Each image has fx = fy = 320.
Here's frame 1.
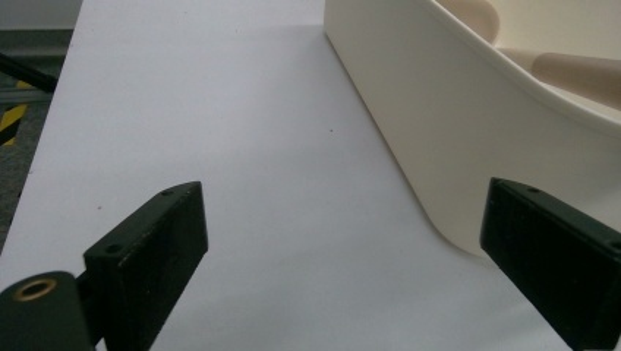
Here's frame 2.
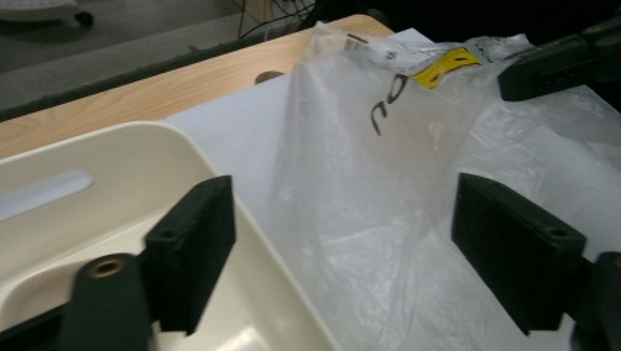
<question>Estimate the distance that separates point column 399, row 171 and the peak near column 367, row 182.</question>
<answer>Straight line: 3.8 centimetres.</answer>
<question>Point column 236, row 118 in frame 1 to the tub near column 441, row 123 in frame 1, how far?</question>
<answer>Approximately 12.7 centimetres.</answer>
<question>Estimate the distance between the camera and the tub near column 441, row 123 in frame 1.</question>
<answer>That's 14.7 centimetres.</answer>
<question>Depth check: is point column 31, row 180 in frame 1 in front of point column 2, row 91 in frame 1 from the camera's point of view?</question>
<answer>yes</answer>
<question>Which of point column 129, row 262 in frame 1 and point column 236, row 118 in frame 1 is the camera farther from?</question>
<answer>Looks like point column 236, row 118 in frame 1.</answer>
